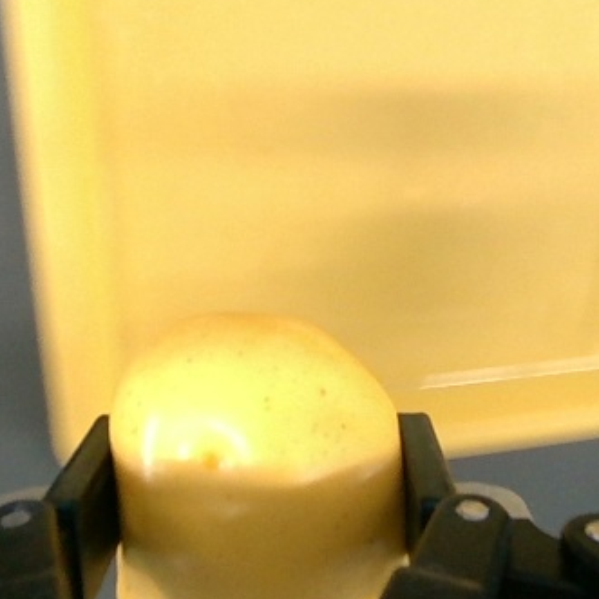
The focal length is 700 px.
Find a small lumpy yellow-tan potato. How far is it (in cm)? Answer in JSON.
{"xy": [257, 440], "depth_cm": 12.3}
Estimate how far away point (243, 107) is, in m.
0.30
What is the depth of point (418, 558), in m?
0.10
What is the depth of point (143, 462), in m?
0.13
